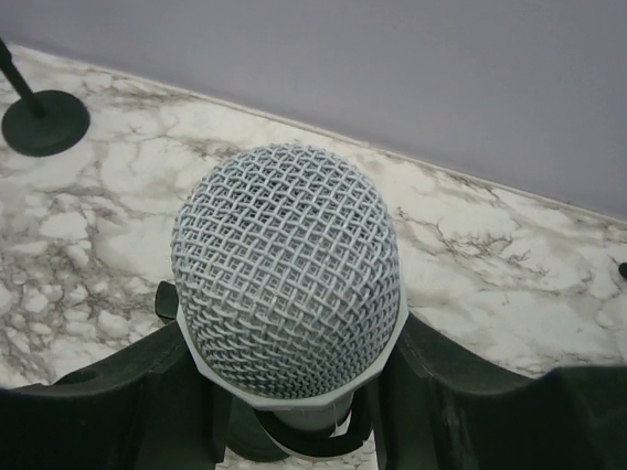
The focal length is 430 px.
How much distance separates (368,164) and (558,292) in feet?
0.936

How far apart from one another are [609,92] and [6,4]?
0.787 m

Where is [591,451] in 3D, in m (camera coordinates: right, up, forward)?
(0.020, -0.015, 0.030)

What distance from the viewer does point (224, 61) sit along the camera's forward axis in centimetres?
58.1

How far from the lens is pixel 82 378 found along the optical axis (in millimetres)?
73

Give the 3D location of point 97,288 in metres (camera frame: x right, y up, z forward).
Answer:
(-0.244, -0.060, 0.490)

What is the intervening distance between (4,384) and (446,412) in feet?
1.711

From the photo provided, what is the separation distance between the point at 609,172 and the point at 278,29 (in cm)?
43.8

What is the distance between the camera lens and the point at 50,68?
0.651 m

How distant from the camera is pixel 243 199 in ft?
0.263

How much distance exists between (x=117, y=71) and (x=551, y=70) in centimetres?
58.8

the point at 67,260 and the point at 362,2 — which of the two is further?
the point at 67,260

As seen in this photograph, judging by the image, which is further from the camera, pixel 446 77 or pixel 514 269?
pixel 514 269

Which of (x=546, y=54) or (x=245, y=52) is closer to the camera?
(x=546, y=54)

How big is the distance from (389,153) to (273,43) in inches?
8.23

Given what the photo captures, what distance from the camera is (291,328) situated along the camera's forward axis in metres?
0.073

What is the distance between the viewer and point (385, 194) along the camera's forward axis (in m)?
0.569

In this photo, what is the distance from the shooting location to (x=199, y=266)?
0.253 ft

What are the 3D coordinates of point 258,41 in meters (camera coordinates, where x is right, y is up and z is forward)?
(-0.067, 0.239, 0.535)

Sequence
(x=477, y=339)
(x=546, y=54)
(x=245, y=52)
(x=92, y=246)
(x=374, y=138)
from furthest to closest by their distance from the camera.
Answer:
(x=374, y=138) > (x=245, y=52) > (x=92, y=246) > (x=477, y=339) > (x=546, y=54)

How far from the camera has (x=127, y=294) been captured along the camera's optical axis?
0.488 meters

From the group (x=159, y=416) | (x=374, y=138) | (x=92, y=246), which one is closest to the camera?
(x=159, y=416)

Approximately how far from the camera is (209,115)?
62.1 centimetres
